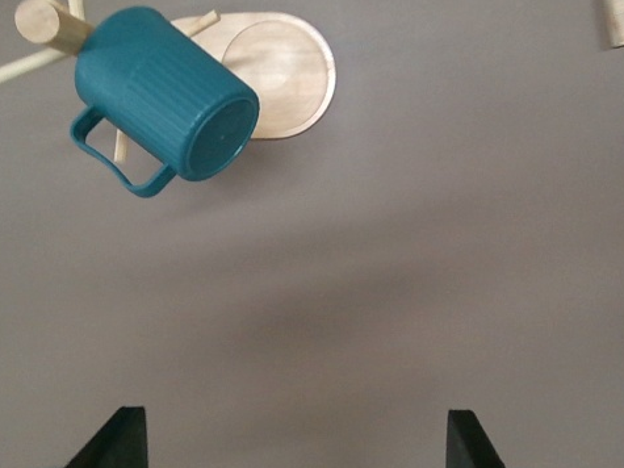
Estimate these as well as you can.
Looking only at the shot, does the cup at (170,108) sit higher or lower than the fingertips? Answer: Higher
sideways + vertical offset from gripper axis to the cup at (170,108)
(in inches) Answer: 3.5 in left / 4.8 in up
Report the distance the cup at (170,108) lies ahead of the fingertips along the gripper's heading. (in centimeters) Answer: About 15.9 cm
